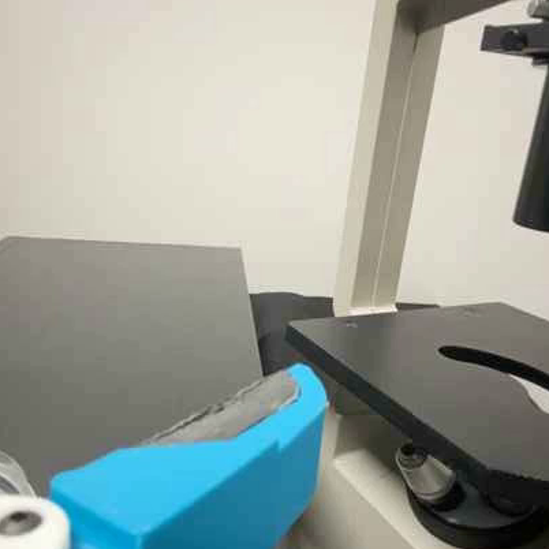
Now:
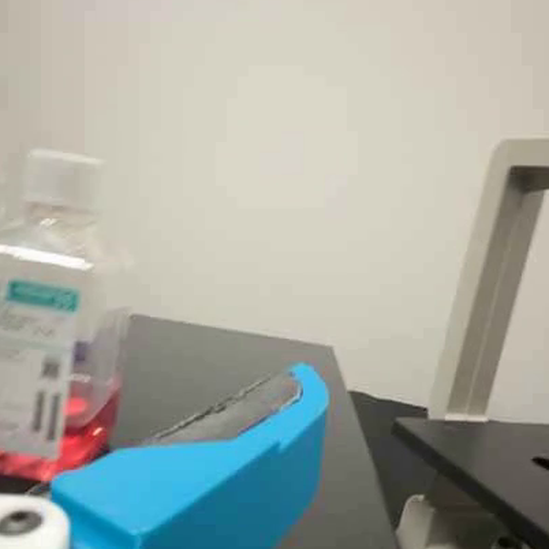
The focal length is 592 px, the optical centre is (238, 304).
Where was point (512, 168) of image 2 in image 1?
[402, 1]
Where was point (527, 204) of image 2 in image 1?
[423, 47]
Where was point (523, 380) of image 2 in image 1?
[451, 261]
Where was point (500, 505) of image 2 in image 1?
[397, 412]
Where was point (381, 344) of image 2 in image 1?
[305, 242]
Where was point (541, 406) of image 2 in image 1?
[470, 285]
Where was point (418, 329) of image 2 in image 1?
[342, 221]
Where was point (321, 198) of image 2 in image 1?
[224, 85]
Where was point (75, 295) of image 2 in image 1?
out of view
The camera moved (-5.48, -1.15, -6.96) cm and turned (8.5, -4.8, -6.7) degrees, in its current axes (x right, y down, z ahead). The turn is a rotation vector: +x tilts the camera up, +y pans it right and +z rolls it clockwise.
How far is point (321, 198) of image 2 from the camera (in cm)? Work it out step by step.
In image 1: (224, 85)
Lens distortion: small
Corrected for the turn = (224, 85) rotated by (-8.5, 4.8, 6.7) degrees = (293, 182)
Shift in x = 293 − 321 = -28 px
Pixels from centre = 293 − 238 = 55 px
Depth = (focal length × move right − pixels from centre × move ahead) ÷ shift = (592 × (-5.48) − 55 × (-6.96)) ÷ (-28) = (-3244.16 − (-382.8)) ÷ (-28) = -2861.36 ÷ (-28) = 102.2 cm
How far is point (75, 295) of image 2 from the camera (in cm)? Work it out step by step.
In image 1: out of view, so can't triangulate
Depth by eye ≈ 29.3 cm
